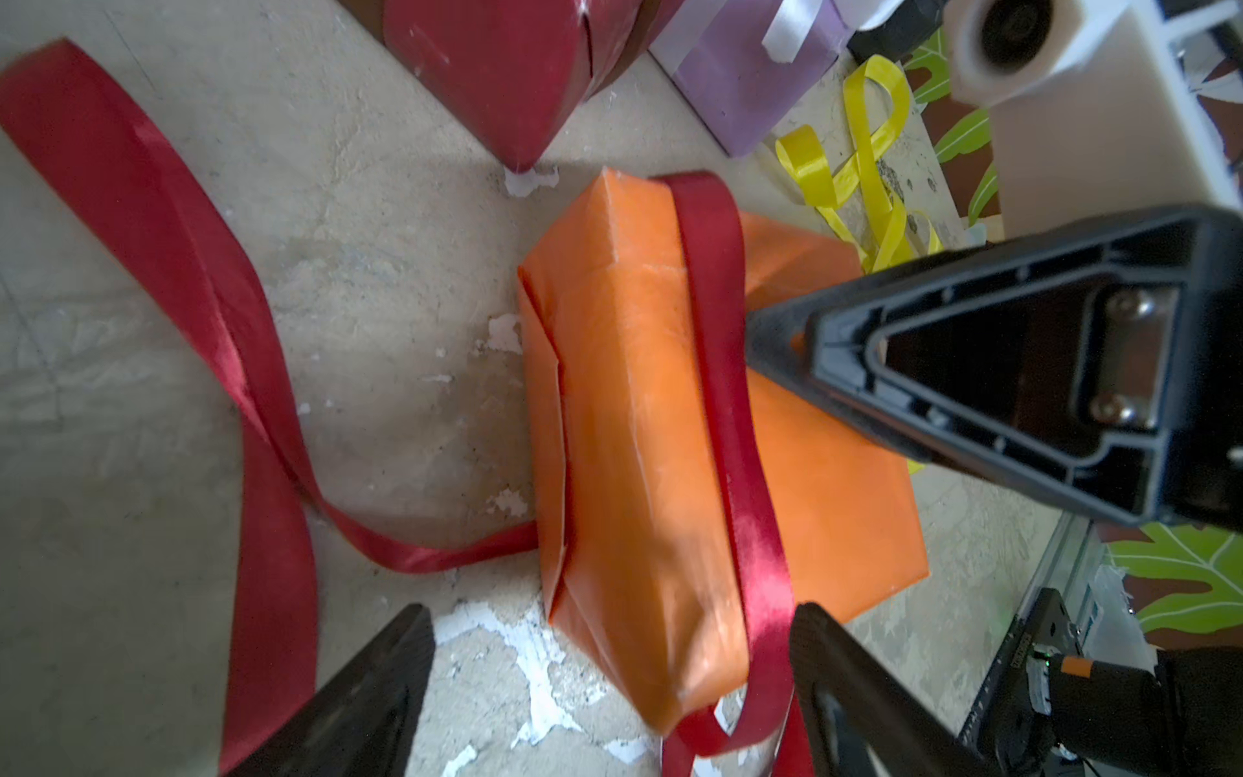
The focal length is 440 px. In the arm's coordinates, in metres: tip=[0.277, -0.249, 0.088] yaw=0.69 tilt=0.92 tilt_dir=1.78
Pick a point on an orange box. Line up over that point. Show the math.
Orange box: pixel (636, 564)
Spot straight below the gripper: (508, 594)
Offset right in the picture ≈ 0.009 m
Offset up in the picture ≈ 0.012 m
Picture right, in the arm's axes = (cos(yaw), sin(yaw)) = (cos(0.69), sin(0.69)) = (0.771, 0.637)
Picture up, in the arm's axes = (-sin(yaw), cos(yaw)) = (-0.637, 0.771)
Move = offset right * picture right + offset up * picture up = 0.009 * (0.771, 0.637) + 0.012 * (-0.637, 0.771) = (-0.001, 0.015) m
Goal = tip + move = (0.277, -0.249) + (-0.001, 0.015) = (0.276, -0.234) m
Length of the move = sqrt((-0.001)^2 + 0.015^2) = 0.015 m
Lined up to begin with (within 0.02 m)? 0.015 < 0.02, so yes
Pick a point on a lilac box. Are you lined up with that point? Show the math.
Lilac box: pixel (740, 90)
Spot straight below the gripper: (508, 594)
Offset right in the picture ≈ 0.104 m
Offset up in the picture ≈ 0.249 m
Picture right, in the arm's axes = (cos(yaw), sin(yaw)) = (cos(0.69), sin(0.69)) = (0.771, 0.637)
Picture up, in the arm's axes = (-sin(yaw), cos(yaw)) = (-0.637, 0.771)
Move = offset right * picture right + offset up * picture up = 0.104 * (0.771, 0.637) + 0.249 * (-0.637, 0.771) = (-0.078, 0.258) m
Goal = tip + move = (0.277, -0.249) + (-0.078, 0.258) = (0.199, 0.009) m
Length of the move = sqrt((-0.078)^2 + 0.258^2) = 0.270 m
Lined up (within 0.02 m)? 0.270 >= 0.02, so no
